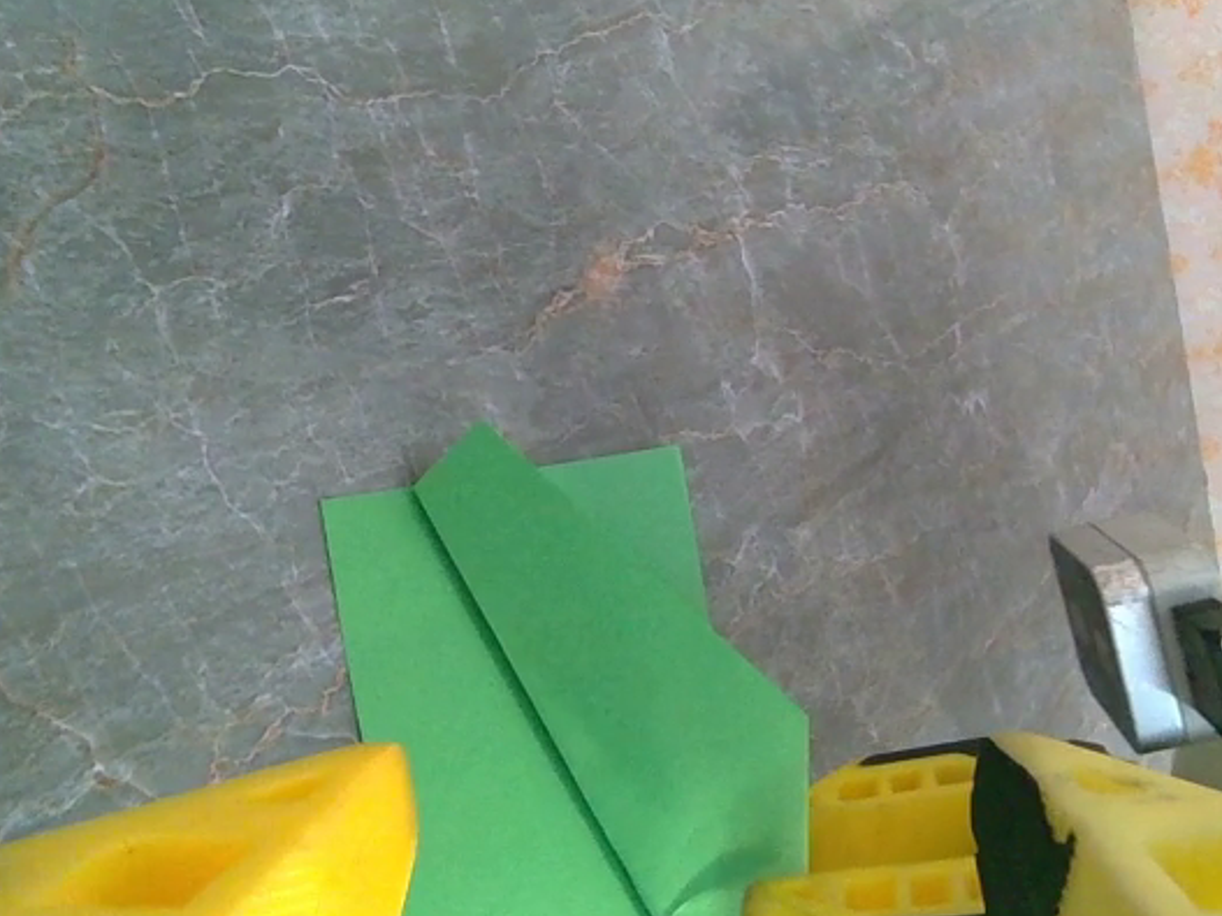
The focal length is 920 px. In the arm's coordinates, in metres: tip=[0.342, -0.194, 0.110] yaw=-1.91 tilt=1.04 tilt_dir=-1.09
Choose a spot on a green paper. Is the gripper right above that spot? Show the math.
Green paper: at (680, 745)
Spot straight below the gripper: (269, 737)
Error right in the image: about 0.081 m
Error up in the image: about -0.005 m
Image right, in the arm's axes = (cos(yaw), sin(yaw)) = (cos(-1.91), sin(-1.91)) = (-0.333, -0.943)
Image up, in the arm's axes = (-sin(yaw), cos(yaw)) = (0.943, -0.333)
Move = error right * image right + error up * image up = 0.081 * (-0.333, -0.943) + (-0.005) * (0.943, -0.333) = (-0.032, -0.075) m
New position = tip + move = (0.342, -0.194) + (-0.032, -0.075) = (0.310, -0.269) m
Distance to move = sqrt((-0.032)^2 + (-0.075)^2) = 0.082 m
Lined up (within 0.02 m)? 0.082 >= 0.02, so no
